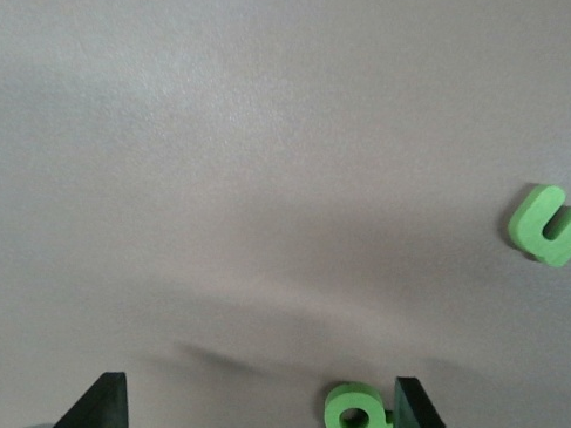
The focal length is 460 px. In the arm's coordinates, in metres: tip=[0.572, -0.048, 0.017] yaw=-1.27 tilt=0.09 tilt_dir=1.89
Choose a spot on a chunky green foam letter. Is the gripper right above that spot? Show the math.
Chunky green foam letter: pixel (357, 419)
Going straight down, the gripper lands at: (269, 372)
Error right in the picture ~ 0.036 m
Error up in the picture ~ -0.019 m
Picture right, in the arm's axes = (cos(yaw), sin(yaw)) = (cos(-1.27), sin(-1.27)) = (0.296, -0.955)
Picture up, in the arm's axes = (-sin(yaw), cos(yaw)) = (0.955, 0.296)
Move = error right * picture right + error up * picture up = 0.036 * (0.296, -0.955) + (-0.019) * (0.955, 0.296) = (-0.007, -0.040) m
Goal = tip + move = (0.572, -0.048) + (-0.007, -0.040) = (0.565, -0.088) m
Length of the move = sqrt((-0.007)**2 + (-0.040)**2) = 0.041 m
Lined up (within 0.02 m)? 0.041 >= 0.02, so no
